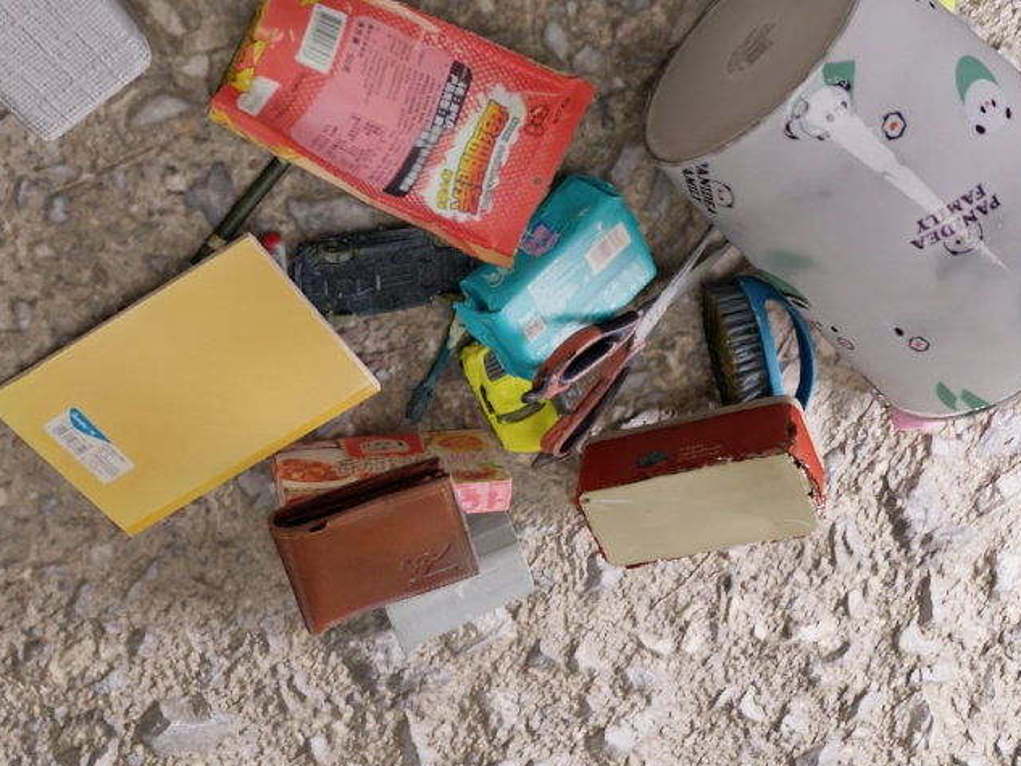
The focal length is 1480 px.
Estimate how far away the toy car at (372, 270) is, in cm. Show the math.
Edge pixels: (295, 283), (471, 258)
Real size: about 11.6 cm
Apparent size = sqrt((471 - 295)^2 + (283 - 258)^2) = 178 px
Distance = focal length * real size / apparent size = 1480 * 11.6 / 178 = 96.4 cm
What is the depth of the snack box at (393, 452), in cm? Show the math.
Edge pixels: (272, 471), (507, 471)
Real size: about 16.0 cm
Apparent size = 507 - 272 = 235 px
Distance = focal length * real size / apparent size = 1480 * 16.0 / 235 = 100.8 cm
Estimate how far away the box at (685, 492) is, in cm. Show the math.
Edge pixels: (578, 509), (820, 458)
Real size: about 17.6 cm
Apparent size = sqrt((820 - 578)^2 + (509 - 458)^2) = 247 px
Distance = focal length * real size / apparent size = 1480 * 17.6 / 247 = 105.5 cm
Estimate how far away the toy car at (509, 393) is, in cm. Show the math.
Edge pixels: (458, 352), (547, 433)
Real size: about 8.4 cm
Apparent size = sqrt((547 - 458)^2 + (433 - 352)^2) = 120 px
Distance = focal length * real size / apparent size = 1480 * 8.4 / 120 = 103.6 cm
